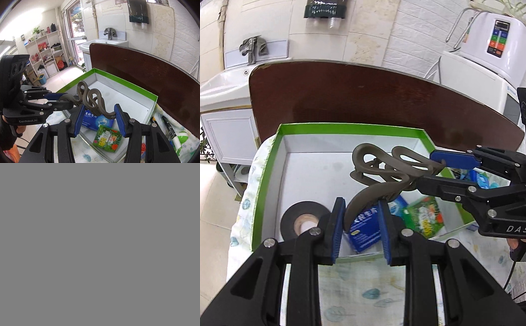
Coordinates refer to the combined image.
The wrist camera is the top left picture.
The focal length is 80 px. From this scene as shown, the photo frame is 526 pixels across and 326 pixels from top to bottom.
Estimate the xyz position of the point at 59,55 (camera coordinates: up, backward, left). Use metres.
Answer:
(0.826, -1.824, 1.112)

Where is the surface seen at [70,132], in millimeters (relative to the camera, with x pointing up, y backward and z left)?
(-46, -63, 29)

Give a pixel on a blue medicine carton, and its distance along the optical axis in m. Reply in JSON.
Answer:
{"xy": [97, 120], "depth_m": 0.200}

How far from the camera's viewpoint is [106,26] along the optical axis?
2.290 ft

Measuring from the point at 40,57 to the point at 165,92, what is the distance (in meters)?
2.27

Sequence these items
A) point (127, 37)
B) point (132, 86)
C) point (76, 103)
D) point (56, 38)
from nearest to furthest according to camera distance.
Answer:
1. point (76, 103)
2. point (132, 86)
3. point (127, 37)
4. point (56, 38)

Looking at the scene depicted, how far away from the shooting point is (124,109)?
23.5 centimetres

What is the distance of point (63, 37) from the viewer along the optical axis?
1631 millimetres

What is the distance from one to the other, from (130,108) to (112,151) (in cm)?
15.1

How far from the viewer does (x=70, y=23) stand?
140.0 centimetres

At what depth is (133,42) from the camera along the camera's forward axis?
0.61 metres

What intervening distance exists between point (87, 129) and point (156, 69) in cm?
25.2

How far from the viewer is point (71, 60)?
208.0cm

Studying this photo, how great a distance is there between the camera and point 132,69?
222mm

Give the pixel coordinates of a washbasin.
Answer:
[95,41]

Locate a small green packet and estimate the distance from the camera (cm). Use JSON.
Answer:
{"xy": [108, 139], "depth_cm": 14.9}

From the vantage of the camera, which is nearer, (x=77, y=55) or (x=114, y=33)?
(x=114, y=33)

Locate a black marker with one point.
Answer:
(168,126)

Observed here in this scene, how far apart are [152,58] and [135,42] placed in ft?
1.94

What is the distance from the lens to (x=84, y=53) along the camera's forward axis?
2.658ft

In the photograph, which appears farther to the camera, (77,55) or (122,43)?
(77,55)
